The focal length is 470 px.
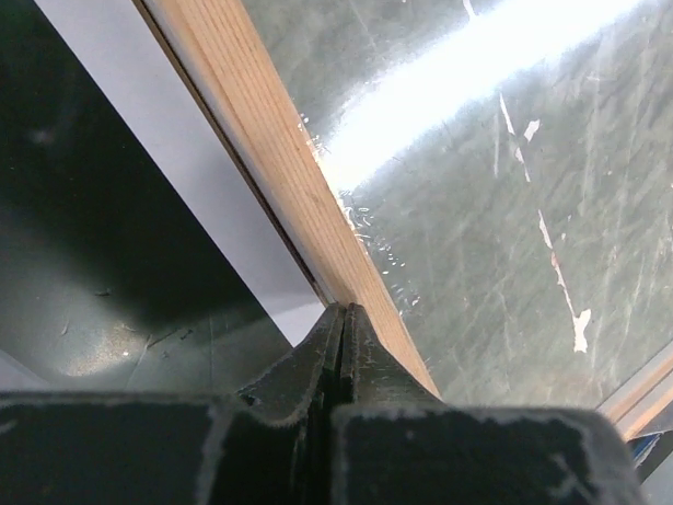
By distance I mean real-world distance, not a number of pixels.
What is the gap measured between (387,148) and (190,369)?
95mm

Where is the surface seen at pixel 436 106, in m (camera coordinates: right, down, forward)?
(0.034, -0.049, 0.157)

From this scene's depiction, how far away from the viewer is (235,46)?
11.2 cm

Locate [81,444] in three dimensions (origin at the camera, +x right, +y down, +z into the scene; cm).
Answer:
(-1.7, 1.3, 3.3)

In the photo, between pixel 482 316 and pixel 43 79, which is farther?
pixel 482 316

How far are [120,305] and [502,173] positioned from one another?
5.57 inches

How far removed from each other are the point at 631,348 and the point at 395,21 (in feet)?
0.866

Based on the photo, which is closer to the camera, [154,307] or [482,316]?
[154,307]

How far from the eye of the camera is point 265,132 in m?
0.122

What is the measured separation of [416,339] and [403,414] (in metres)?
0.169

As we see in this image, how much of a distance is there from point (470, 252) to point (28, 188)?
14.9cm

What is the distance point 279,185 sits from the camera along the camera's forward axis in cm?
13.0

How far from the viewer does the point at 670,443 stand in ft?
1.255

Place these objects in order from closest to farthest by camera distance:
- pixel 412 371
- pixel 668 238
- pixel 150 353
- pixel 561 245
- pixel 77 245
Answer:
pixel 77 245
pixel 150 353
pixel 412 371
pixel 561 245
pixel 668 238

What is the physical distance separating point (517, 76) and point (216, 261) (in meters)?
0.123

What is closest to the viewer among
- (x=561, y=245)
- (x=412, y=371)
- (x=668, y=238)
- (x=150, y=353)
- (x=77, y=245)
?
(x=77, y=245)

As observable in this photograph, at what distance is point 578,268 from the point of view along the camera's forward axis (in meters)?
0.229

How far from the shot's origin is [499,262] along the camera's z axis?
7.94 inches

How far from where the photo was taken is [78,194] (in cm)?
11.7

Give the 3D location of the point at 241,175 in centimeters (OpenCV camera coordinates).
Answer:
(-2.5, -2.1, 13.0)

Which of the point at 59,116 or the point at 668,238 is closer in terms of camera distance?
the point at 59,116

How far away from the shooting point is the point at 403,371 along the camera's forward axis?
0.089 metres

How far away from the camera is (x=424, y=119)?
0.157 meters
